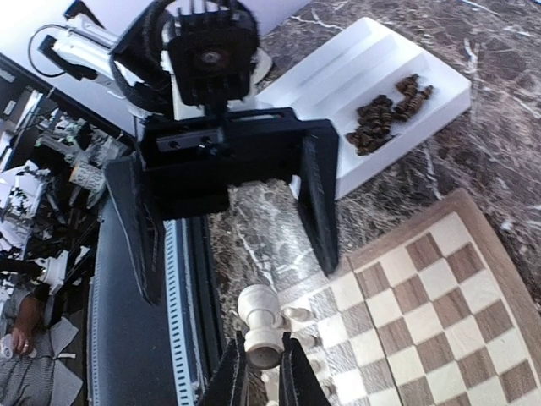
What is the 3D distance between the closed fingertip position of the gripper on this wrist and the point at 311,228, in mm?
91

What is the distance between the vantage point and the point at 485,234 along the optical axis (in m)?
0.213

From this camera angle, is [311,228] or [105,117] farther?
[105,117]

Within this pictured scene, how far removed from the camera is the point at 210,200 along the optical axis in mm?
194

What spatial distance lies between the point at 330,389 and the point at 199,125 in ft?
0.874

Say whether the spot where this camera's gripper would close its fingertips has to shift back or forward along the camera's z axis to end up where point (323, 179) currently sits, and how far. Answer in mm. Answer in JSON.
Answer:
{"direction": "forward", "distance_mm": 59}

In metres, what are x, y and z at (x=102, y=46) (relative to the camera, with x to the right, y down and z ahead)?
(-0.193, -0.189, 0.278)

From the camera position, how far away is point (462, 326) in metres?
0.195

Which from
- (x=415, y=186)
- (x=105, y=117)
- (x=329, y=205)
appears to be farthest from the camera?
(x=105, y=117)

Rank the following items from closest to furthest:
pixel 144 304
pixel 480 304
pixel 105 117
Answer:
1. pixel 480 304
2. pixel 144 304
3. pixel 105 117

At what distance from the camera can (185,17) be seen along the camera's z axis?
91mm

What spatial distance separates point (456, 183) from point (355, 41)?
0.316 metres

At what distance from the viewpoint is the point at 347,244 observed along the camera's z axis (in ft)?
1.084

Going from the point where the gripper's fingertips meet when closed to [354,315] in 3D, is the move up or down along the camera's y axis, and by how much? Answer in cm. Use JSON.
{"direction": "down", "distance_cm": 6.0}

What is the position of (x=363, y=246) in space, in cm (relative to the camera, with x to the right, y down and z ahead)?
(10.6, 4.5, 29.0)

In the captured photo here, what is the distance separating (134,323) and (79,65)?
49.5 cm

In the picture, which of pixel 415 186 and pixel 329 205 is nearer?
pixel 329 205

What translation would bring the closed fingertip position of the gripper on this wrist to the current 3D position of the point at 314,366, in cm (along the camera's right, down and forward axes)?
(5.4, 11.7, 17.1)

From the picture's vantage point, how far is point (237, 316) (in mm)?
385

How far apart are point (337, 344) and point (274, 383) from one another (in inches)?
9.05

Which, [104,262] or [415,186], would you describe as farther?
[104,262]

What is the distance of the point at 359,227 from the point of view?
1.082 feet

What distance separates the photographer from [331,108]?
0.428 metres

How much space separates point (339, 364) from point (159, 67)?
306 mm

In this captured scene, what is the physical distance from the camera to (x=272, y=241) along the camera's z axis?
0.402 metres

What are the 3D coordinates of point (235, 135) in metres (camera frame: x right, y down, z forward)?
(-0.015, -0.038, 0.159)

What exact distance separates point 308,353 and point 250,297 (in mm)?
219
